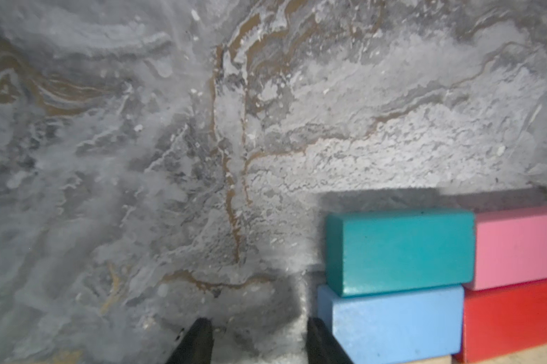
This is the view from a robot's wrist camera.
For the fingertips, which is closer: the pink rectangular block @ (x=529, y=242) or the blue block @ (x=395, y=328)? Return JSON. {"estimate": "blue block"}
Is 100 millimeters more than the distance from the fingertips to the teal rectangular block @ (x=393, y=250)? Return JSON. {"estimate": true}
